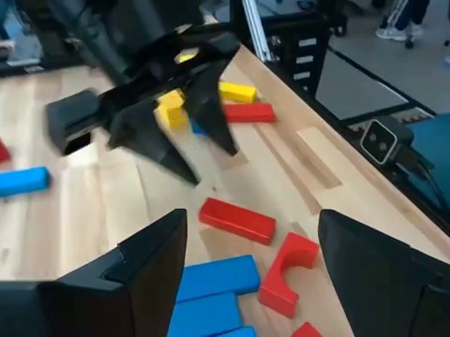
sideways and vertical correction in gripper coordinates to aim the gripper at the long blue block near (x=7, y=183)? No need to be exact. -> left: 26 centimeters, down: 7 centimeters
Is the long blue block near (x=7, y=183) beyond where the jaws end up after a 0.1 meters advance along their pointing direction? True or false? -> true
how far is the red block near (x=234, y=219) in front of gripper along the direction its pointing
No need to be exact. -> approximately 17 centimeters
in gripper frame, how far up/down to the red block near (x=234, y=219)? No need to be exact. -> down: 9 centimeters
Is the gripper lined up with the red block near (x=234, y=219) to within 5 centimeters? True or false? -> false
